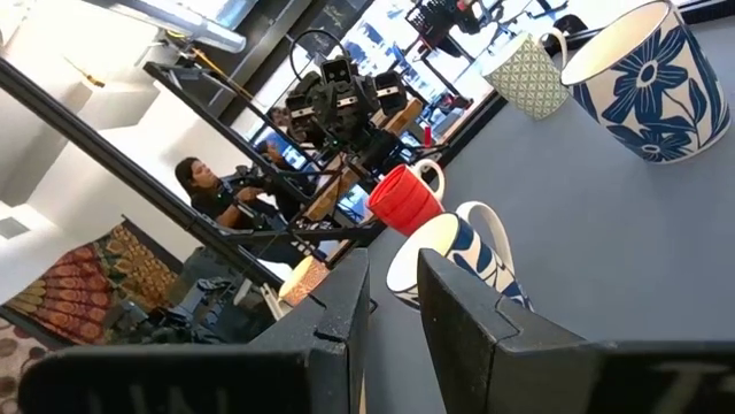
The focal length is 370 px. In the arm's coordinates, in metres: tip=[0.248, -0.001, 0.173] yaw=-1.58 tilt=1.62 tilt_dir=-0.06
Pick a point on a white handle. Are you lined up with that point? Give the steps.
White handle: at (465, 208)
Spot straight below the gripper: below the picture
Offset right in the picture: about 0.019 m
Offset up in the picture: about 0.194 m
Picture right, in the arm's axes = (cos(yaw), sin(yaw)) = (cos(-1.58), sin(-1.58)) = (-0.009, -1.000)
Picture up, in the arm's axes = (-sin(yaw), cos(yaw)) = (1.000, -0.009)
Move = offset right * picture right + offset up * picture up = 0.019 * (-0.009, -1.000) + 0.194 * (1.000, -0.009) = (0.194, -0.021) m
New position = tip + move = (0.248, -0.001) + (0.194, -0.021) = (0.442, -0.022) m
Length of the move = sqrt(0.194^2 + (-0.021)^2) = 0.195 m
Lined up (within 0.02 m)? 0.195 >= 0.02, so no
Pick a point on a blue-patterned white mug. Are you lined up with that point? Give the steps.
Blue-patterned white mug: at (639, 78)
Spot straight below the gripper: below the picture
Offset right in the picture: about 0.174 m
Offset up in the picture: about 0.187 m
Picture right, in the arm's axes = (cos(yaw), sin(yaw)) = (cos(-1.58), sin(-1.58)) = (-0.009, -1.000)
Picture up, in the arm's axes = (-sin(yaw), cos(yaw)) = (1.000, -0.009)
Move = offset right * picture right + offset up * picture up = 0.174 * (-0.009, -1.000) + 0.187 * (1.000, -0.009) = (0.185, -0.176) m
New position = tip + move = (0.248, -0.001) + (0.185, -0.176) = (0.433, -0.177) m
Length of the move = sqrt(0.185^2 + (-0.176)^2) = 0.255 m
Lined up (within 0.02 m)? 0.255 >= 0.02, so no
